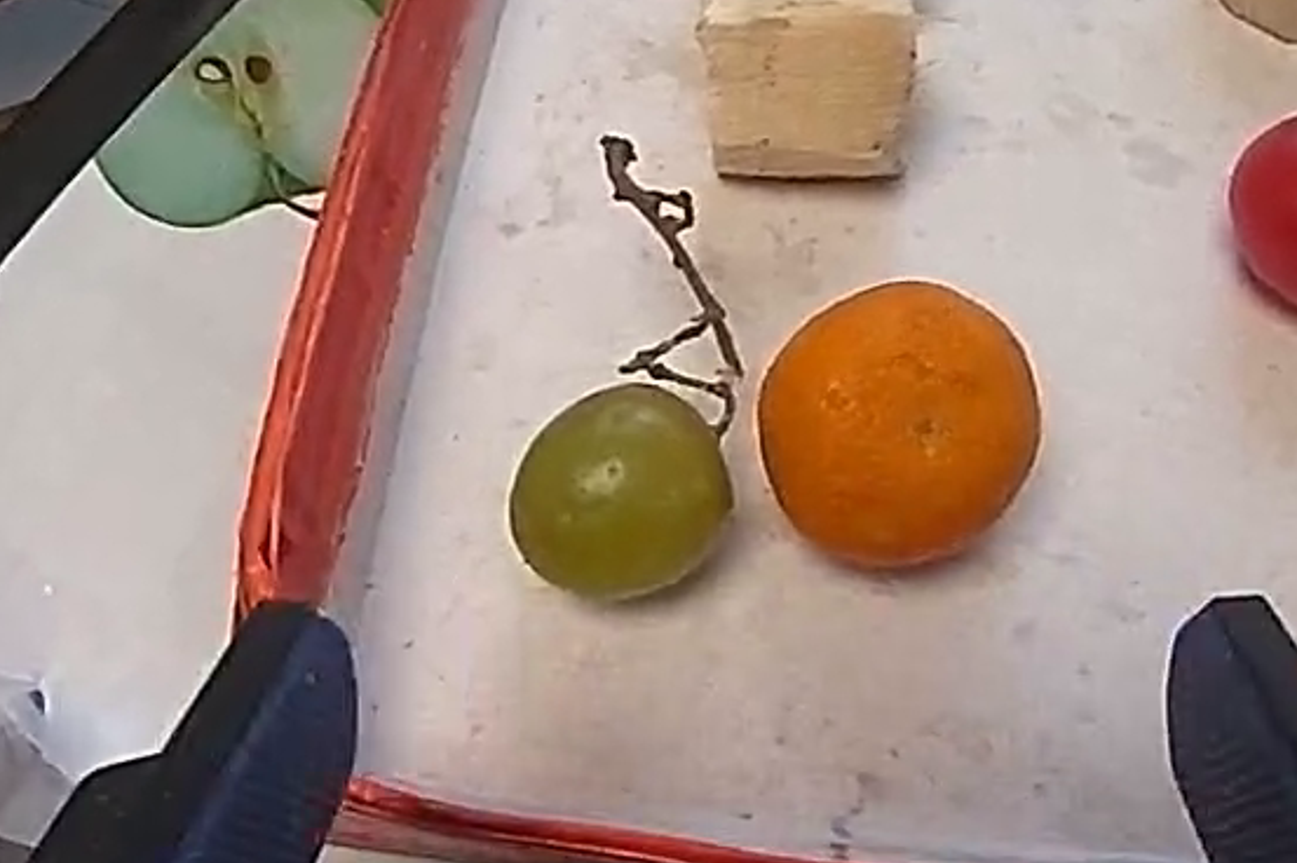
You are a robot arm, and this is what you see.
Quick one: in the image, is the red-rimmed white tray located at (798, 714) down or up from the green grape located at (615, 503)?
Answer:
Down
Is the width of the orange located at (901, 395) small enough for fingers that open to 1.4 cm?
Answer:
No
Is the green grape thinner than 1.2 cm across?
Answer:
No
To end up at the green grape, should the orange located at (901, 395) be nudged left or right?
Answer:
Left
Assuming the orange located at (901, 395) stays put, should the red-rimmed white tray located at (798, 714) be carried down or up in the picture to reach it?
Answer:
Up
